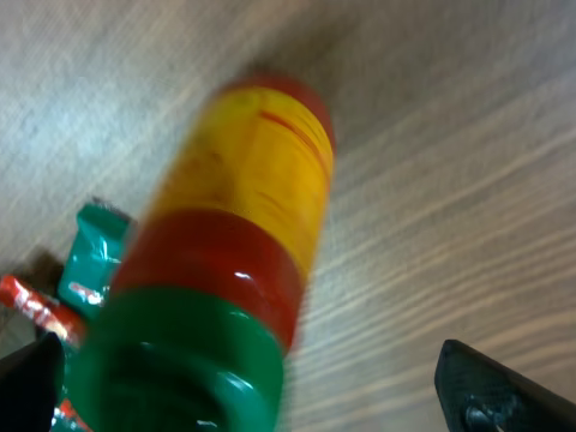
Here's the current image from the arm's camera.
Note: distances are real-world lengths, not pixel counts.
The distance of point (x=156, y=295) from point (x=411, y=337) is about 215 millimeters.
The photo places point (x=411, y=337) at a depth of 262 millimeters.
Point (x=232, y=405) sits 81 millimeters from the camera.
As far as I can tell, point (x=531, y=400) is 69 millimeters from the camera.
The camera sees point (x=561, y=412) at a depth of 65 millimeters.
